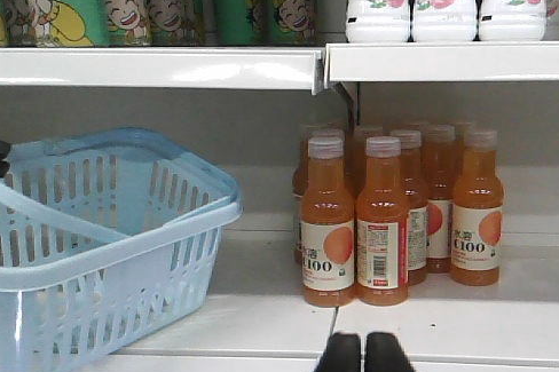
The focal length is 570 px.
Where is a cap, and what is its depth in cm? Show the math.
Position in the image: (380, 147)
Edge pixels: (365, 147), (400, 147)
Apparent size = 400 − 365 = 35 px
Physical size ≈ 3.8 cm
Depth = focal length × physical size / apparent size = 570 × 3.8 / 35 = 61.9 cm
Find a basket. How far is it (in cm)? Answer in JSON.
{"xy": [113, 216], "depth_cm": 70.1}
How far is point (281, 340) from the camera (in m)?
0.601
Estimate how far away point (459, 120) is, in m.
0.830
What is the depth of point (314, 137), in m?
0.644
